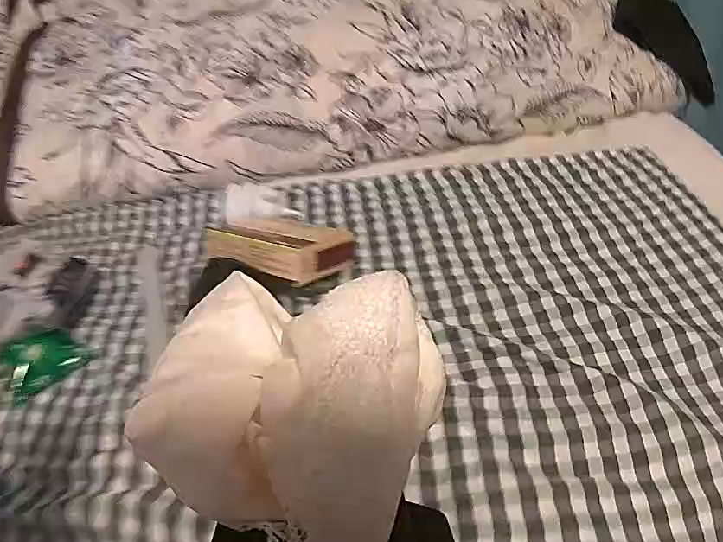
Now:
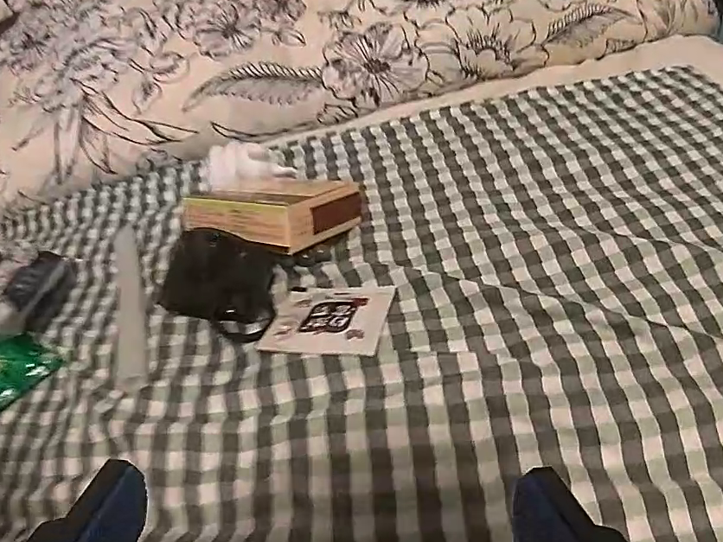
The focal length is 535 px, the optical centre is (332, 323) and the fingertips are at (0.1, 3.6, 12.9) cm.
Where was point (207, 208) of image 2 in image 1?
[229, 242]
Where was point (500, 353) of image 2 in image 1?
[454, 376]
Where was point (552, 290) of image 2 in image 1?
[499, 332]
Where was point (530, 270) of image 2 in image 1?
[484, 315]
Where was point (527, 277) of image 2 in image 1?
[481, 321]
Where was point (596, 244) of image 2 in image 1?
[538, 299]
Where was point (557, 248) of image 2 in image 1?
[506, 300]
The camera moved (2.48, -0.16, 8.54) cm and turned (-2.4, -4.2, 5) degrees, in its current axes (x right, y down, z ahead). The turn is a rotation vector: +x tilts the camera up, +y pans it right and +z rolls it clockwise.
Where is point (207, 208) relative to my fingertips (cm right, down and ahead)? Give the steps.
In image 1: (229, 242)
Lens distortion: small
With the camera's turn undone = (229, 242) rotated by (2.4, 4.2, -5) degrees = (261, 228)
Disparity in x = 261 − 207 = 54 px
Pixels from centre = 261 − 332 = -71 px
Depth = (focal length × move right − pixels from centre × move ahead) ÷ disparity = (535 × 2.48 − (-71) × 8.54) ÷ 54 = (1326.8 − (-606.34)) ÷ 54 = 1933.14 ÷ 54 = 35.8 cm
Right of the camera ≈ -8.6 cm
Down from the camera ≈ -8.0 cm
From the fingertips = (right, down, depth) − fingertips = (-8.6, -8.0, 35.8) − (0.1, 3.6, 12.9) = (-8.7, -11.6, 22.9) cm
Would the fingertips close on that exact spot? no
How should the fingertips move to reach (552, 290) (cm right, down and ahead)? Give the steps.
In image 1: (499, 332)
Lens distortion: too large to triangulate
Depth ≈ 28.3 cm
Right of the camera ≈ 12.4 cm
Down from the camera ≈ -1.9 cm
From the fingertips = (right, down, depth) − fingertips = (12.4, -1.9, 28.3) − (0.1, 3.6, 12.9) = (12.3, -5.5, 15.4) cm
Would the fingertips close on that exact spot? no
